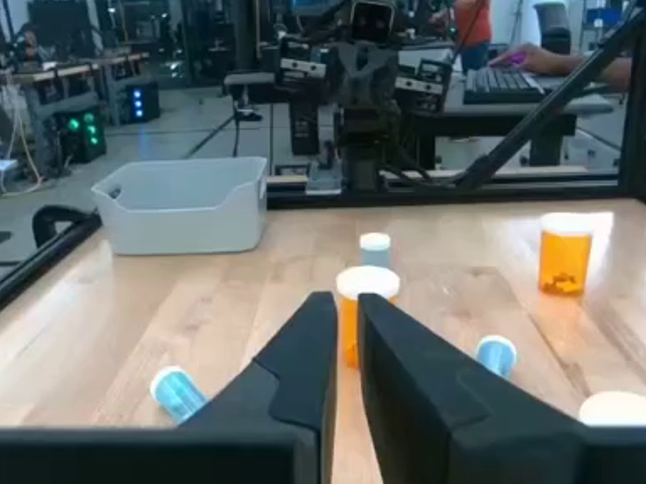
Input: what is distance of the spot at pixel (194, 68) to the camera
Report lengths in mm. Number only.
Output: 4920
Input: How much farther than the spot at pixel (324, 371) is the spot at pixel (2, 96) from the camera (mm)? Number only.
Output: 3888
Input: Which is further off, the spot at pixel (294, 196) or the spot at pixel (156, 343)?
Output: spot at pixel (294, 196)
